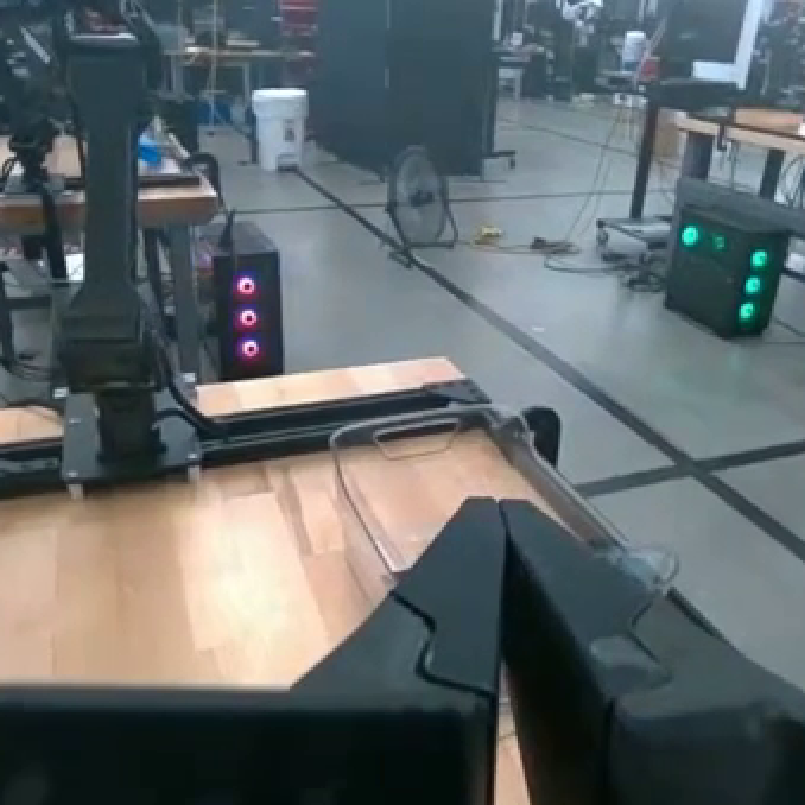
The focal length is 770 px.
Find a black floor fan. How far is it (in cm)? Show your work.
Pixel: (419, 212)
Edges: (411, 148), (425, 245)
Size in pixels = √((425 - 411)² + (245 - 148)²) = 98 px
Real size ≈ 56.6 cm
Distance = focal length × real size / size in pixels = 770 × 56.6 / 98 = 444.7 cm
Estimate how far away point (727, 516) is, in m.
2.305
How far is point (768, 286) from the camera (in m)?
3.585
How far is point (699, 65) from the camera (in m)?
3.839
